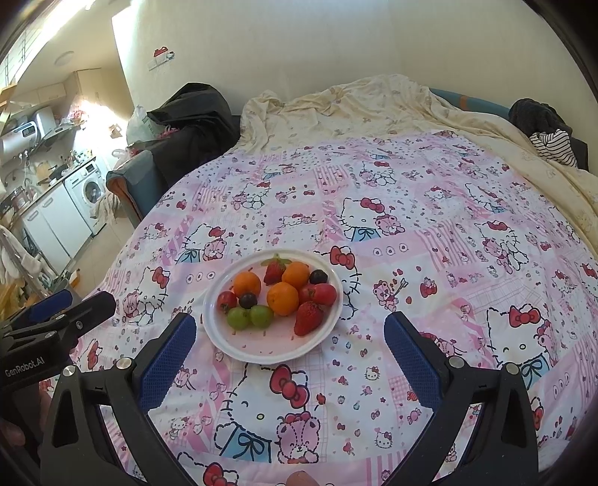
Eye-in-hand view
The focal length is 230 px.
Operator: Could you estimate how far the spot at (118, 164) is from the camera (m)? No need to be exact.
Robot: It's roughly 0.76 meters from the lens.
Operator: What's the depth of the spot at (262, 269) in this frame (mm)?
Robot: Roughly 377 millimeters from the viewpoint.
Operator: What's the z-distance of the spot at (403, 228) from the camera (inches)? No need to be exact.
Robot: Estimated at 14 inches.
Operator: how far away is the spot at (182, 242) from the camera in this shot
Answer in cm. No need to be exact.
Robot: I'd say 45 centimeters.
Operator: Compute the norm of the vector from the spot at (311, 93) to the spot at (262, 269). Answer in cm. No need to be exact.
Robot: roughly 142 centimeters
